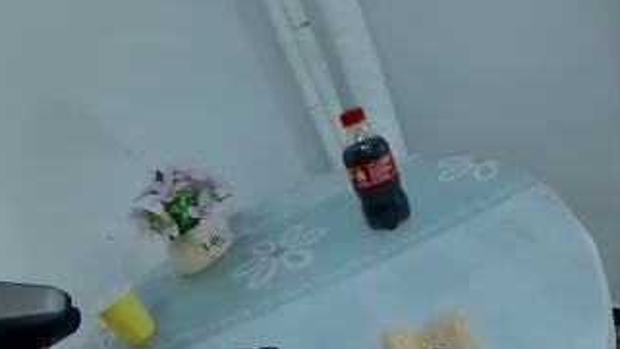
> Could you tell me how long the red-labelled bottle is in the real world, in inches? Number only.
6.2
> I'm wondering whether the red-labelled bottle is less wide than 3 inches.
yes
